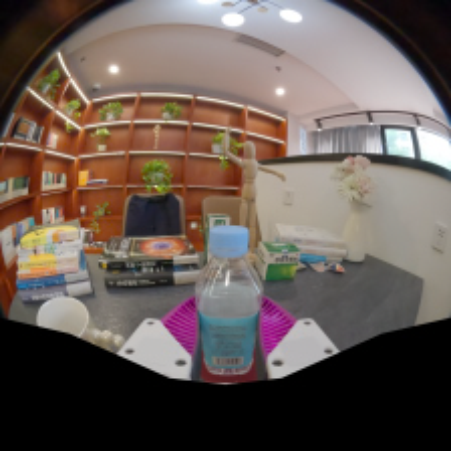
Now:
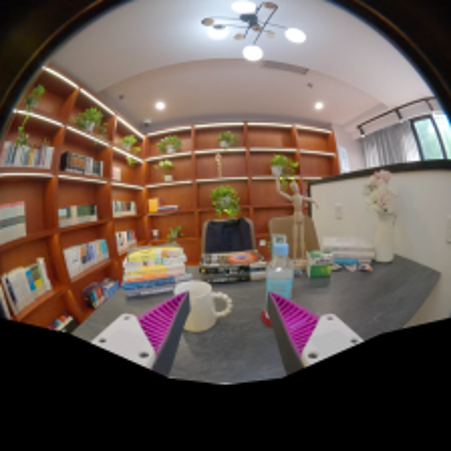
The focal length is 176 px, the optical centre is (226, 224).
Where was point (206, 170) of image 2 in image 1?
[142, 141]
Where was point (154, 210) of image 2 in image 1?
[83, 183]
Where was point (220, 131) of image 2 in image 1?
[166, 102]
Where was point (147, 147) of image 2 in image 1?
[89, 114]
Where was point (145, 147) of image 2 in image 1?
[87, 114]
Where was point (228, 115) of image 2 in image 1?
[179, 87]
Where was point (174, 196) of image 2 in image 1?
[105, 168]
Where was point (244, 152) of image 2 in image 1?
[186, 125]
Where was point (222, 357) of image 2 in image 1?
out of view
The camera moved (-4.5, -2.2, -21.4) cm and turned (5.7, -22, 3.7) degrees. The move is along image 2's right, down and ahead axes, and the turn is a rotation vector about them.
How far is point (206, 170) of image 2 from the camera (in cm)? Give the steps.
Match in image 1: (142, 141)
Lens distortion: too large to triangulate
Depth ≈ 260.6 cm
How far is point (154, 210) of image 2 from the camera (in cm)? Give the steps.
Match in image 1: (83, 183)
Lens distortion: too large to triangulate
Depth ≈ 254.7 cm
